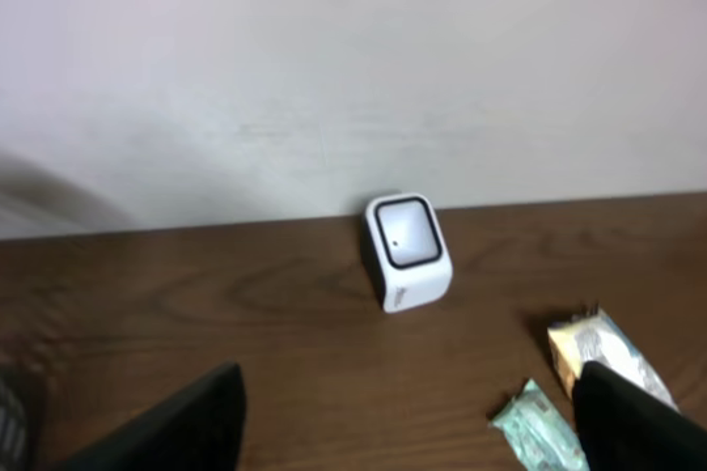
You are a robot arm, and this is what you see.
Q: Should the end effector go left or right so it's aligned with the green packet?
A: right
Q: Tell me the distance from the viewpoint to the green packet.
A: 44.5cm
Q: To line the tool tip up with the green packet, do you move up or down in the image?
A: down
